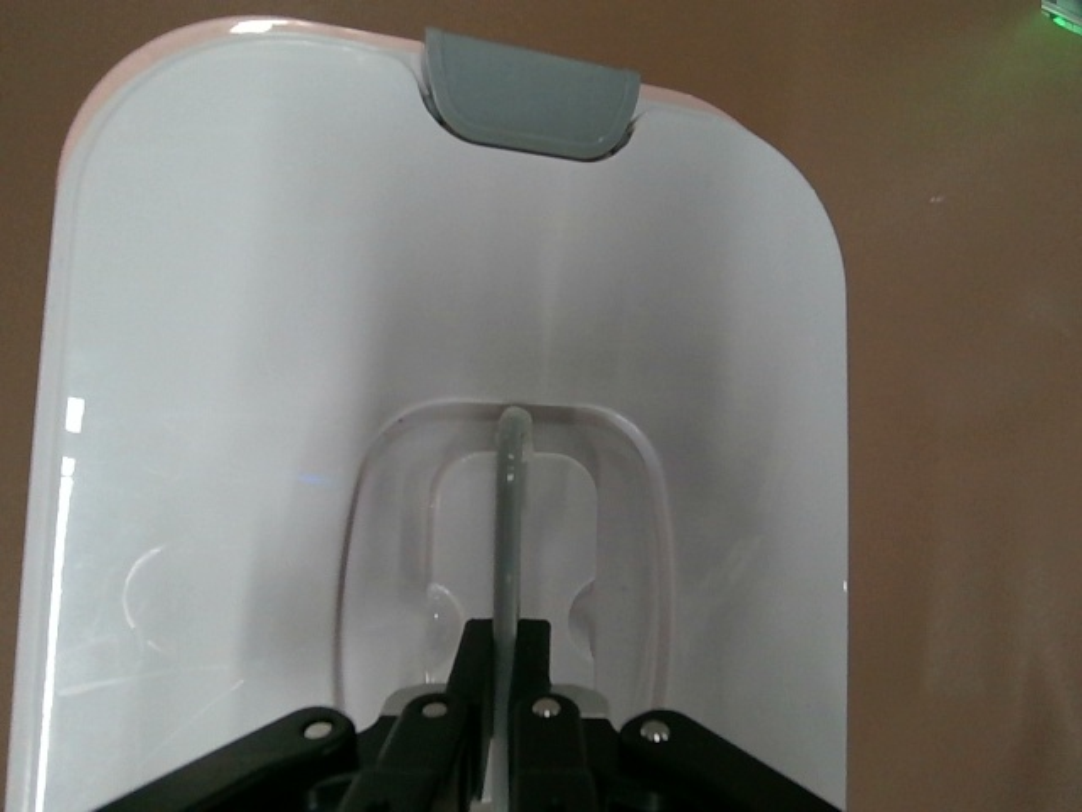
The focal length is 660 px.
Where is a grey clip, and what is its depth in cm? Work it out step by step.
Location: (509, 97)
Opposite edges: (428, 80), (628, 123)
Apparent size = sqrt((628 - 428)**2 + (123 - 80)**2) = 205 px
True size ~ 5.8 cm
Distance = focal length * true size / apparent size = 660 * 5.8 / 205 = 18.7 cm
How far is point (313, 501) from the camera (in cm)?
18.6
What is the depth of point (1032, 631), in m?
0.454
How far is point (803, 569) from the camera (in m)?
0.205
